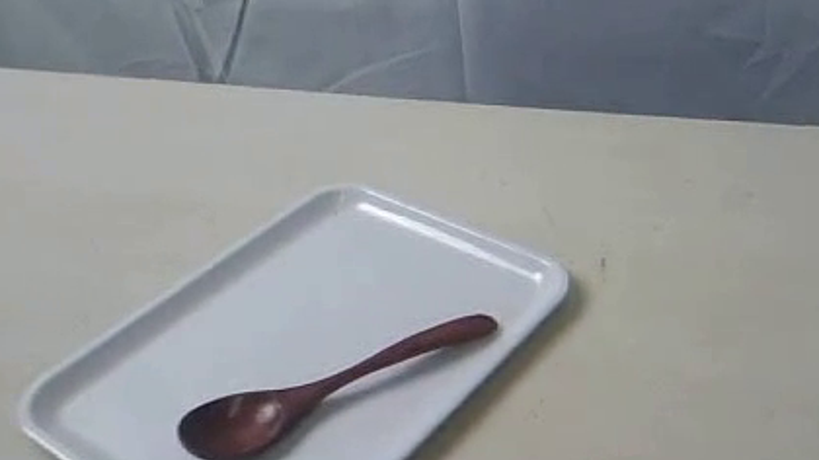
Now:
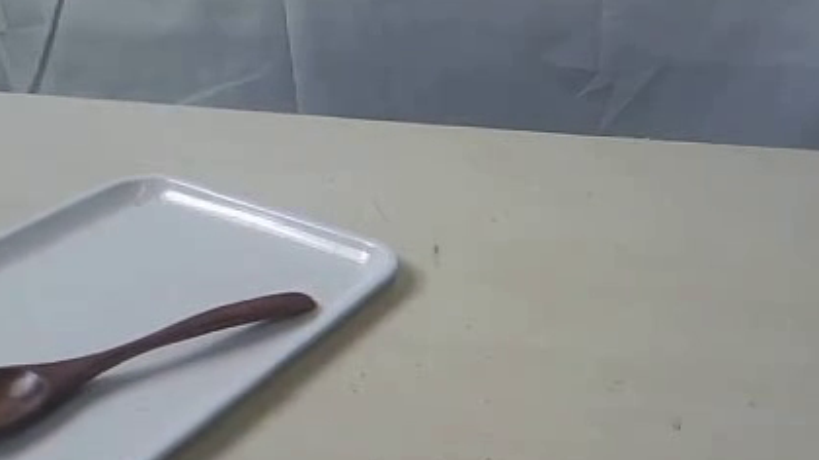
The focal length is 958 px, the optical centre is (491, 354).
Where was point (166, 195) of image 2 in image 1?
[362, 207]
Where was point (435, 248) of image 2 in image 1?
[602, 261]
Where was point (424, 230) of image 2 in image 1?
[592, 241]
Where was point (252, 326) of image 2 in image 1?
[444, 350]
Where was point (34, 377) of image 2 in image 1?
[274, 404]
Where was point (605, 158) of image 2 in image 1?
[768, 152]
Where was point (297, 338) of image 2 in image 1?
[482, 364]
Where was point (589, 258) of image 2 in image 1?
[749, 273]
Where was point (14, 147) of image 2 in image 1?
[226, 149]
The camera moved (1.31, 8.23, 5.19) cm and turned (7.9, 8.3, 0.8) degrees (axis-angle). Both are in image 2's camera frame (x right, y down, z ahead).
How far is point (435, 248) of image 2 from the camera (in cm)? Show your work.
Same point in image 1: (602, 261)
Lens distortion: small
Without the rotation = (602, 261) rotated by (-7.9, -8.3, -0.8) degrees = (462, 393)
Disparity in y = 393 - 248 = 145 px
Pixels from centre = 393 - 354 = 39 px
Depth = (focal length · move down - pixels from centre · move ahead) / disparity = (958 · 8.23 - 39 · 5.19) / 145 = (7884.34 - 202.41) / 145 = 7681.93 / 145 = 53.0 cm
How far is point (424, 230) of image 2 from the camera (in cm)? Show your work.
Same point in image 1: (592, 241)
Lens distortion: small
Without the rotation = (592, 241) rotated by (-7.9, -8.3, -0.8) degrees = (452, 374)
Disparity in y = 374 - 230 = 144 px
Pixels from centre = 374 - 354 = 20 px
Depth = (focal length · move down - pixels from centre · move ahead) / disparity = (958 · 8.23 - 20 · 5.19) / 144 = (7884.34 - 103.8) / 144 = 7780.54 / 144 = 54.0 cm
